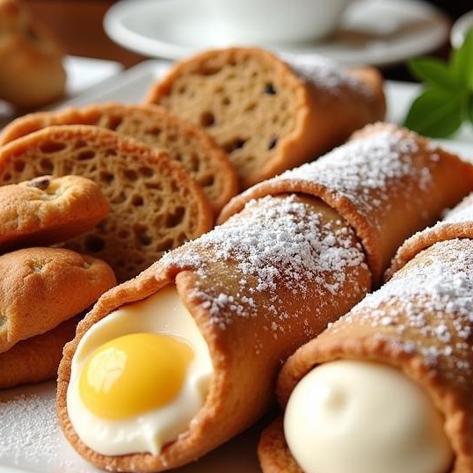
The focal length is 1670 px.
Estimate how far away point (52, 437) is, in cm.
41.8
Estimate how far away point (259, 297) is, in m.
0.421
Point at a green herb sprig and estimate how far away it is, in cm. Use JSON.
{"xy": [454, 93], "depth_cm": 59.0}
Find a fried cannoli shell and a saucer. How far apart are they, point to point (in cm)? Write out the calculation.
Fried cannoli shell: at (238, 318), depth ≈ 41.2 cm
Saucer: at (352, 42), depth ≈ 71.3 cm
Gap across the image ≈ 10.5 cm
Depth gap = 71.3 - 41.2 = 30.1 cm
Distance = √(gap across the image² + depth gap²) = √(10.5² + 30.1²) = 31.9 cm
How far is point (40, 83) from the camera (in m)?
0.619
